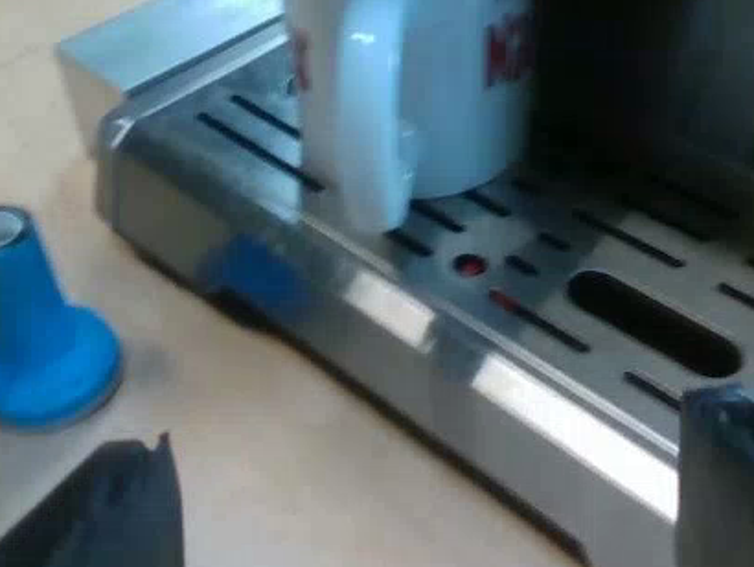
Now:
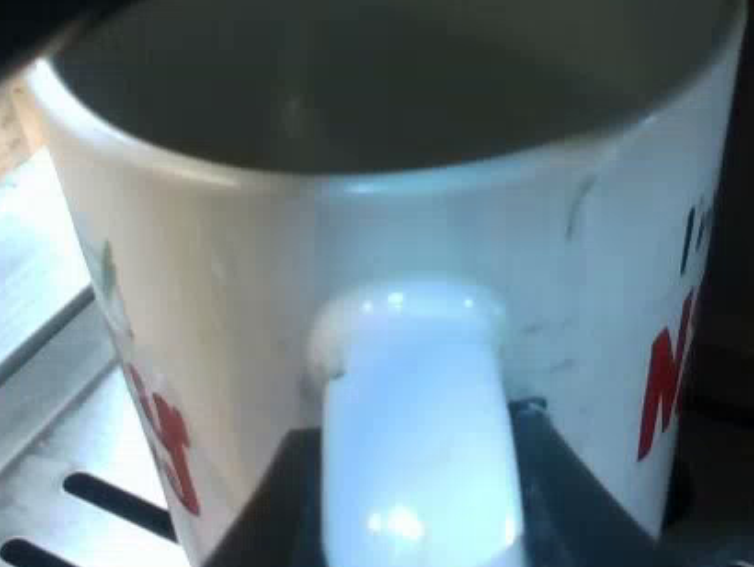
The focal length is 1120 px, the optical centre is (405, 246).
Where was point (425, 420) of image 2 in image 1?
[361, 6]
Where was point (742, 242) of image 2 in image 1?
[572, 44]
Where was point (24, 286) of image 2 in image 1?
[225, 19]
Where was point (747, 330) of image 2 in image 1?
[572, 95]
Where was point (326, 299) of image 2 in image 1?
out of view
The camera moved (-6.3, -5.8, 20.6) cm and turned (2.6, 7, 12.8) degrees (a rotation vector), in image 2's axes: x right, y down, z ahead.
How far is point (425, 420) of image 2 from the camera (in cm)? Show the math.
Same point in image 1: (361, 6)
Lens distortion: small
With the camera's turn undone = (361, 6) rotated by (-2.6, -7, -12.8) degrees = (178, 86)
Disparity in y = 86 - 420 = -334 px
Pixels from centre = 86 - 246 = -160 px
Depth = (focal length * move down - pixels from centre * move ahead) / disparity = (1120 * (-5.8) - (-160) * 20.6) / (-334) = (-6496 - (-3296)) / (-334) = -3200 / (-334) = 9.6 cm
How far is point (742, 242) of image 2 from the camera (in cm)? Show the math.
Same point in image 1: (572, 44)
Lens distortion: small
With the camera's turn undone = (572, 44) rotated by (-2.6, -7, -12.8) degrees = (392, 81)
Disparity in x = 392 - 742 = -350 px
Pixels from centre = 392 - 405 = -13 px
Depth = (focal length * move right - pixels from centre * move ahead) / disparity = (1120 * (-6.3) - (-13) * 20.6) / (-350) = (-7056 - (-267.8)) / (-350) = -6788.2 / (-350) = 19.4 cm
